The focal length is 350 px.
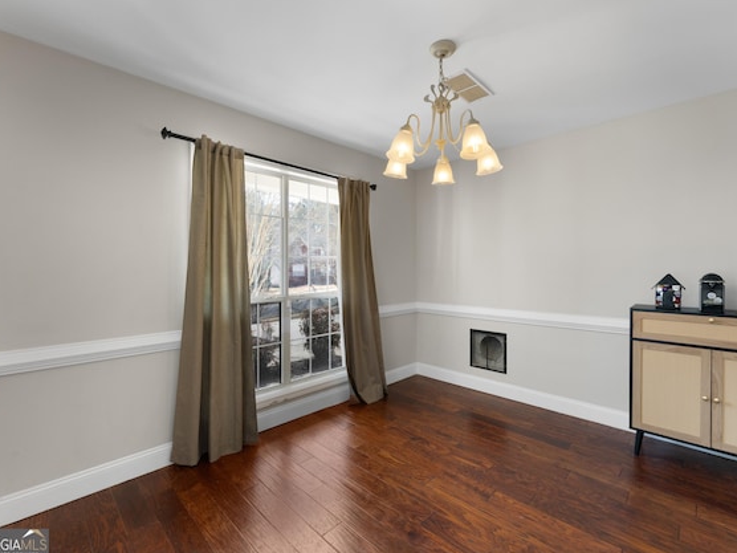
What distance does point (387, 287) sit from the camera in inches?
158

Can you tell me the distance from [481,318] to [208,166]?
116 inches

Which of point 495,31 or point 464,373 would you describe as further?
point 464,373

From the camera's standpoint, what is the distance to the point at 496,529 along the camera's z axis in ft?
5.79

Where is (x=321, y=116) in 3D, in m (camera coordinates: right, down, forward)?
(-0.38, -1.33, 2.90)

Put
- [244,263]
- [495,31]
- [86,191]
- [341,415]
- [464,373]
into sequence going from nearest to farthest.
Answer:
[495,31]
[86,191]
[244,263]
[341,415]
[464,373]

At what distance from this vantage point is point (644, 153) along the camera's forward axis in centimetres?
266

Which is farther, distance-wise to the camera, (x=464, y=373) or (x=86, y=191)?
(x=464, y=373)

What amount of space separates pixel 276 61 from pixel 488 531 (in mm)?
2908

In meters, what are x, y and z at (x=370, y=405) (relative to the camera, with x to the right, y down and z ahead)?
(0.03, 1.27, 3.44)

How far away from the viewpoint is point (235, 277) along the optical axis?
2.64 m

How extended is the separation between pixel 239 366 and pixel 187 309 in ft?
1.83

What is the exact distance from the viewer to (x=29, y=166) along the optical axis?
6.68 feet

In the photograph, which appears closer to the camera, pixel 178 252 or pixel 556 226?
pixel 178 252

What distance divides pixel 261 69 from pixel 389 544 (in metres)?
2.80

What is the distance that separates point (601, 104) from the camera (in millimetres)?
2542

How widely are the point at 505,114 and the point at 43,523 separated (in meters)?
3.94

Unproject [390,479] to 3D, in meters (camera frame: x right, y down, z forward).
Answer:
(0.15, 1.30, 2.22)

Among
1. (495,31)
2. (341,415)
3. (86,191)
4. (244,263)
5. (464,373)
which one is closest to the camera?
(495,31)

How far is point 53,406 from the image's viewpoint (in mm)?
2095

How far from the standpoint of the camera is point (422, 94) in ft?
8.15

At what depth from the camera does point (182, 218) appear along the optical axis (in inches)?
100

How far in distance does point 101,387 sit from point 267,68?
2241mm
